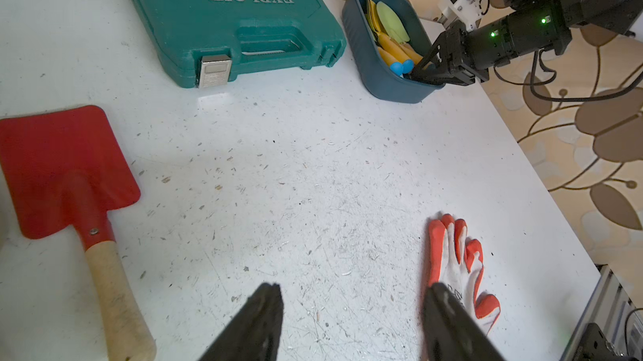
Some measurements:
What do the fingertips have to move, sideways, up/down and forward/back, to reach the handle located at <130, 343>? To get to the handle located at <130, 343>: 13.8 centimetres to the left, 8.8 centimetres down and 3.2 centimetres forward.
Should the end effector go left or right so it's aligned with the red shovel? Left, no doubt.
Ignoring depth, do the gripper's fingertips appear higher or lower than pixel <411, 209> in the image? In the image, the gripper's fingertips appear lower than pixel <411, 209>.
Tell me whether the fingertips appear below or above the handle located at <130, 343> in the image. In the image, the fingertips are above the handle located at <130, 343>.
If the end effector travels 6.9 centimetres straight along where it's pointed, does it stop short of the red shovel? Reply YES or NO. YES
